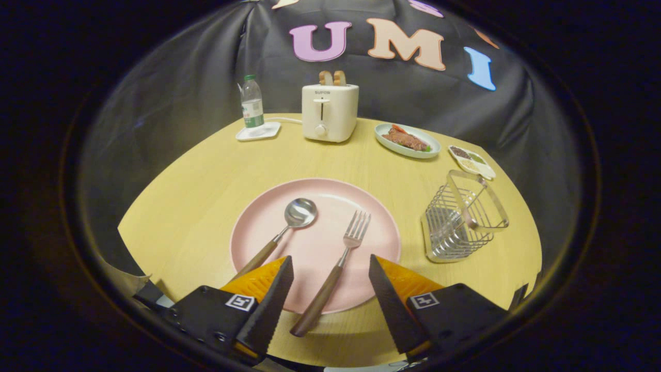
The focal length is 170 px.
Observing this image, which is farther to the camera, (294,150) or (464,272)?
(294,150)

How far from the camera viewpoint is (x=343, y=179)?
318mm

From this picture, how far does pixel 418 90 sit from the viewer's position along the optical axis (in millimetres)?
516

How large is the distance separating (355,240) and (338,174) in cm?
16.1

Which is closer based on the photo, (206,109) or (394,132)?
(394,132)

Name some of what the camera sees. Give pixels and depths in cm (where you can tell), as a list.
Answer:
- spoon [289, 222]: 22.3 cm
- wire cutlery holder [462, 222]
- fork [335, 271]: 16.8 cm
- pink plate [258, 217]: 22.4 cm

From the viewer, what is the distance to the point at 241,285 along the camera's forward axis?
0.085m

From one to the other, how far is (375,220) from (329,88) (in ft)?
1.075

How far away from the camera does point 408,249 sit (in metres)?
0.209

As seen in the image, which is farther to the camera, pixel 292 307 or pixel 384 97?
pixel 384 97

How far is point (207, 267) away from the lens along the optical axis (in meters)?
0.167

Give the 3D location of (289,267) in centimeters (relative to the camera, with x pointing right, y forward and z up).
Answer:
(-3.9, 12.9, -7.4)

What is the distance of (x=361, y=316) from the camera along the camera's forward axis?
13.7 centimetres

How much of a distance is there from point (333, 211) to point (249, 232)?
0.126 meters

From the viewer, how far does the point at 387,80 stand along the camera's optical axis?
0.526 meters

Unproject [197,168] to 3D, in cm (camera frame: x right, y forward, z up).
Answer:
(-36.3, 33.5, 7.3)

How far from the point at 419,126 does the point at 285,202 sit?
69.5 centimetres

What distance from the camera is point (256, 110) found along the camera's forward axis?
400mm
